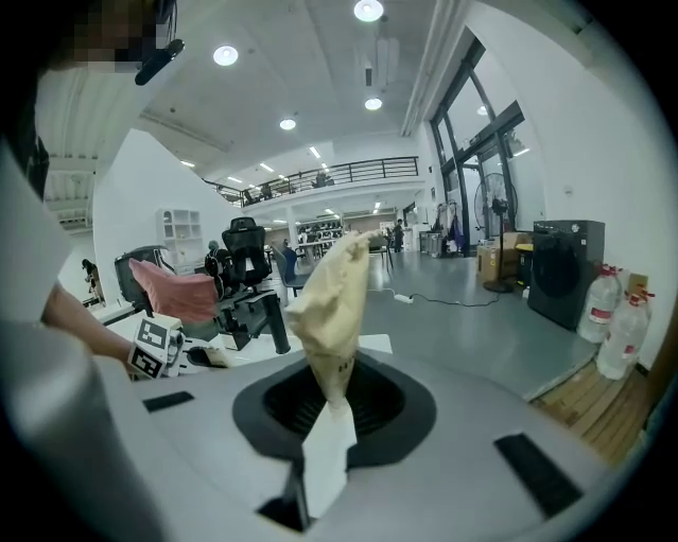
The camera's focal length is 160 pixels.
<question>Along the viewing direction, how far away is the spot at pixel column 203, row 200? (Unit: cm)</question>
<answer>Estimated at 295.5cm.</answer>
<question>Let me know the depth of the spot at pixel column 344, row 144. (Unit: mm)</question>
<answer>Somewhere near 5224mm.</answer>
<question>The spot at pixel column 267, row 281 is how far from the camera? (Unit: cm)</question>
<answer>Maybe 308.1cm.</answer>
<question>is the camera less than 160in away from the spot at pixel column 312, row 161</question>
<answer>no</answer>
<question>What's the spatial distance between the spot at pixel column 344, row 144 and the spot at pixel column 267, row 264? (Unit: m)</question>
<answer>Approximately 5.891m.</answer>
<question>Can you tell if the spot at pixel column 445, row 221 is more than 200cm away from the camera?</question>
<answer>yes</answer>
